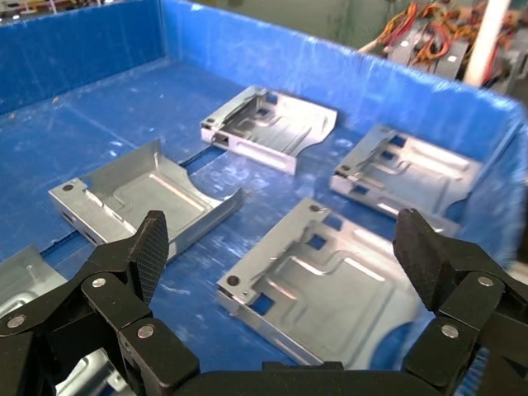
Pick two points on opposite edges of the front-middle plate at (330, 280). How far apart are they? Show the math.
Physical span ≈ 10.2 cm
Edge pixels: (266, 235), (378, 343)
Span in pixels = √((378 - 266)² + (343 - 235)²) = 156 px
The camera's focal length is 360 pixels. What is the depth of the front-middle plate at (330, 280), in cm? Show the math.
Distance = focal length · physical span / span in pixels = 360 · 10.2 / 156 = 23.5 cm
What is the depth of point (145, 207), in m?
0.307
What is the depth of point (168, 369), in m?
0.073
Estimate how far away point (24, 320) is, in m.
0.091
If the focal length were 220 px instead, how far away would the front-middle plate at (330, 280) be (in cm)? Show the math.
Distance = focal length · physical span / span in pixels = 220 · 10.2 / 156 = 14.4 cm
